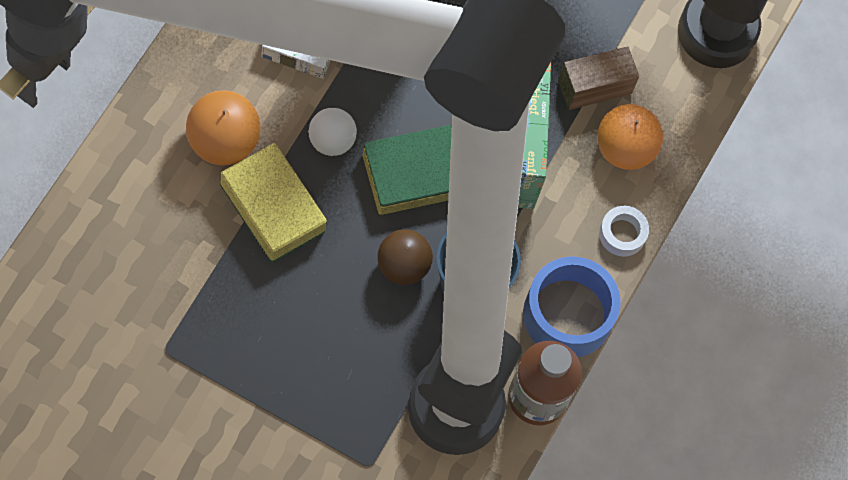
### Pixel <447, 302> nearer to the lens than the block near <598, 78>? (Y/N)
Y

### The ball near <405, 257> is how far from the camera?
2.39m

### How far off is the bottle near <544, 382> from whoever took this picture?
2.31m

